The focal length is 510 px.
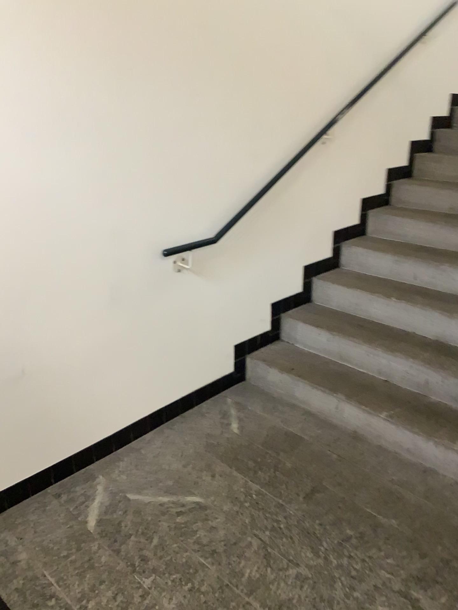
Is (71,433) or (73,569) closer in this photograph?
(73,569)

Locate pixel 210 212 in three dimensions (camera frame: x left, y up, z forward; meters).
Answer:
(0.09, 0.41, 2.41)

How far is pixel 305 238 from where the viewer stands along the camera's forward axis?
3041mm

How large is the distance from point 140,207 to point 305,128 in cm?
116

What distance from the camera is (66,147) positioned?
1.81 m

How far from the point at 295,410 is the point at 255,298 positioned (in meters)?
0.64

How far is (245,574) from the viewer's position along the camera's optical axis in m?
1.70

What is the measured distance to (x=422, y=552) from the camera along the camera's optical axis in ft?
5.82

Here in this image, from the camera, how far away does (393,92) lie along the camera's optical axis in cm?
335

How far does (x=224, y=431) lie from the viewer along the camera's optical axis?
8.03 ft

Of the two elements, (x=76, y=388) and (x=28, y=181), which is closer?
(x=28, y=181)

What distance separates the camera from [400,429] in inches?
89.1

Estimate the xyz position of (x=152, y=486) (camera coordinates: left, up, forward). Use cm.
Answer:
(31, -77, 209)

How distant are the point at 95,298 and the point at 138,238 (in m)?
0.31

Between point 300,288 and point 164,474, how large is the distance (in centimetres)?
146

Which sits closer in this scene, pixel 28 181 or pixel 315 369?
pixel 28 181

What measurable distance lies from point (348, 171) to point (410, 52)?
966 millimetres

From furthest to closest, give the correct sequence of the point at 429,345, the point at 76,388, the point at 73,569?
the point at 429,345, the point at 76,388, the point at 73,569

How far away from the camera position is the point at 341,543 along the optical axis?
1816mm

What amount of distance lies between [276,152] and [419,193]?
136cm

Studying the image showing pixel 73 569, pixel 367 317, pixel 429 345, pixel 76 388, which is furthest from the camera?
pixel 367 317

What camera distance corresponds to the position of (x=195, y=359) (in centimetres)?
260

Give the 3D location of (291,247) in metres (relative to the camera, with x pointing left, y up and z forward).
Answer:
(-0.37, 0.29, 2.96)
